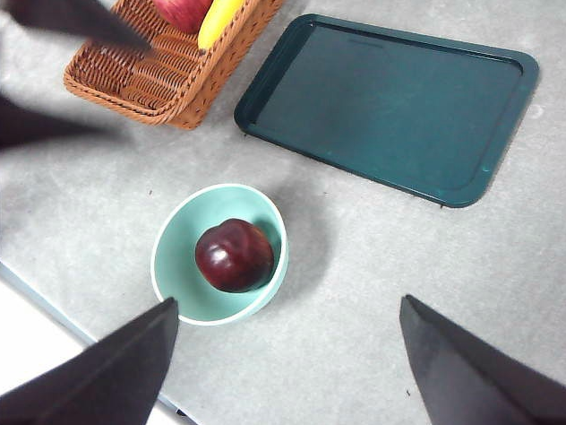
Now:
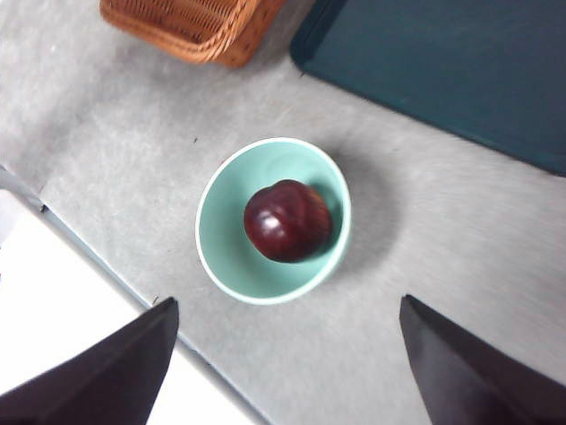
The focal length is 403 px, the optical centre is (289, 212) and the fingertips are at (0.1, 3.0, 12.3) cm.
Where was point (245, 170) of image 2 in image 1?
[196, 213]
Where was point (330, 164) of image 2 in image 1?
[271, 205]
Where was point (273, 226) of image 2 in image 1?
[221, 257]
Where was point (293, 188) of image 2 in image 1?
[238, 224]
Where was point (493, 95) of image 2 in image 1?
[397, 147]
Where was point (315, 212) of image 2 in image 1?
[258, 245]
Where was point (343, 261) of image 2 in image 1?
[284, 288]
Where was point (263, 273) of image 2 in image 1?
[213, 302]
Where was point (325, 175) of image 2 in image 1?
[266, 214]
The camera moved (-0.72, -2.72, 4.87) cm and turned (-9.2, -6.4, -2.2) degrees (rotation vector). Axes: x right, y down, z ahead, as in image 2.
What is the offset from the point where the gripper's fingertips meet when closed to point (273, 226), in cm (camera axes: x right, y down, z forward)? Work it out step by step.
Match in image 1: (221, 257)
Lens distortion: small
Without the rotation = (221, 257) rotated by (9.2, 6.4, 2.2) degrees = (267, 190)
Disparity in y = 190 - 226 = -36 px
Pixels from centre = 190 - 212 = -22 px
Depth = (focal length × move down - pixels from centre × move ahead) / disparity = (403 × (-2.72) - (-22) × 4.87) / (-36) = (-1096.16 - (-107.14)) / (-36) = -989.02 / (-36) = 27.5 cm
Right of the camera = (x - centre x) × depth / focal length = (273 - 289) × 27.5 / 403 = -1.1 cm
Down from the camera = (y - centre y) × depth / focal length = (226 - 212) × 27.5 / 403 = 1.0 cm
From the fingertips = (right, down, depth) - fingertips = (-1.1, 1.0, 27.5) - (0.1, 3.0, 12.3) = (-1.2, -2.0, 15.2) cm
Between the fingers? no
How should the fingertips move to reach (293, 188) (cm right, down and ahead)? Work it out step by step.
Match in image 1: (238, 224)
Lens distortion: small
Without the rotation = (238, 224) rotated by (9.2, 6.4, 2.2) degrees = (284, 158)
Disparity in y = 158 - 188 = -30 px
Pixels from centre = 158 - 212 = -54 px
Depth = (focal length × move down - pixels from centre × move ahead) / disparity = (403 × (-2.72) - (-54) × 4.87) / (-30) = (-1096.16 - (-262.98)) / (-30) = -833.18 / (-30) = 27.8 cm
Right of the camera = (x - centre x) × depth / focal length = (293 - 289) × 27.8 / 403 = 0.3 cm
Down from the camera = (y - centre y) × depth / focal length = (188 - 212) × 27.8 / 403 = -1.7 cm
From the fingertips = (right, down, depth) - fingertips = (0.3, -1.7, 27.8) - (0.1, 3.0, 12.3) = (0.2, -4.7, 15.5) cm
Between the fingers? no
